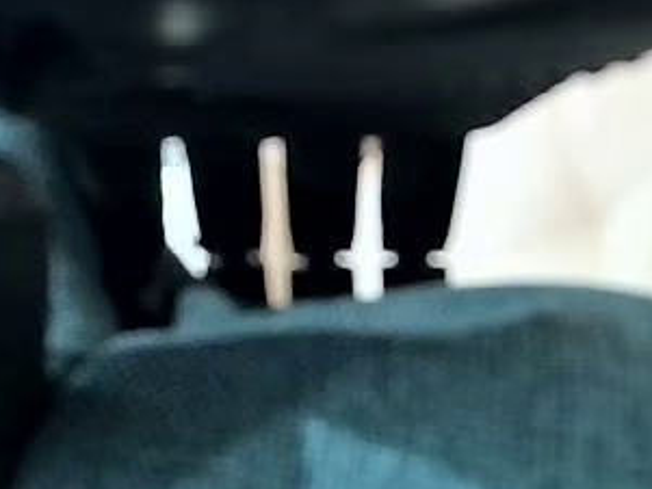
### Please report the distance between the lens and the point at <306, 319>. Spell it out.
eight centimetres

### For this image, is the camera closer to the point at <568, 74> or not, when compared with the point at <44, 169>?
yes

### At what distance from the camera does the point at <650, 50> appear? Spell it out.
seven centimetres

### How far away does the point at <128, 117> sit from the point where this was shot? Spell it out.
seven centimetres

